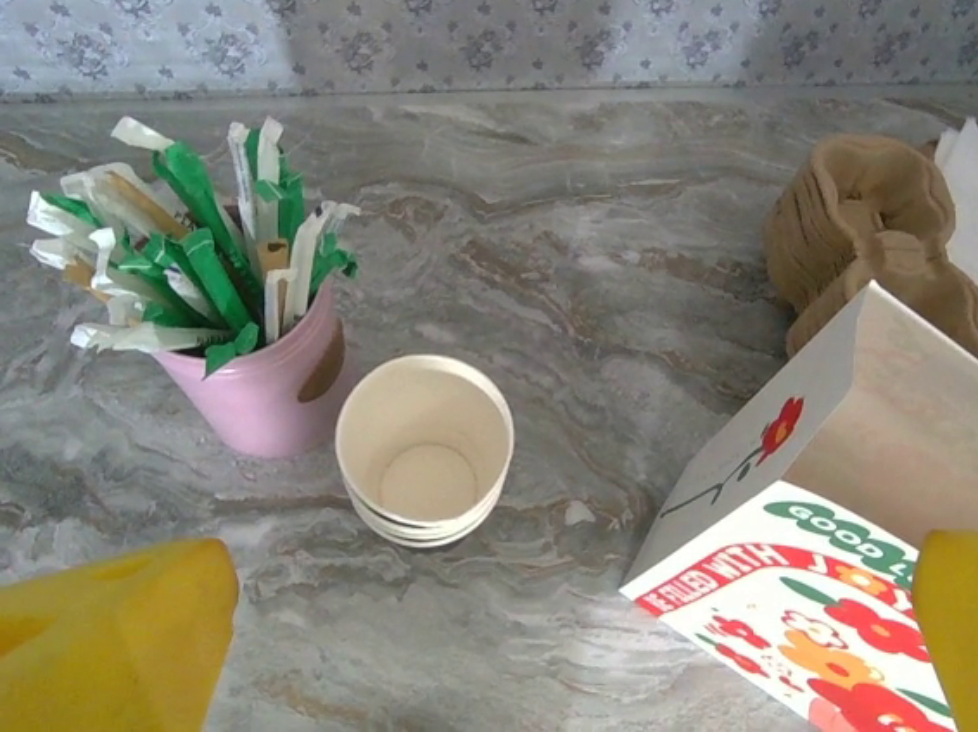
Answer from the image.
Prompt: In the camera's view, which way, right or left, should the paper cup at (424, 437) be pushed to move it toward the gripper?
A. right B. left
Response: A

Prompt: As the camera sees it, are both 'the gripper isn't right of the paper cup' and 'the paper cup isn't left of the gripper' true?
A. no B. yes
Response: A

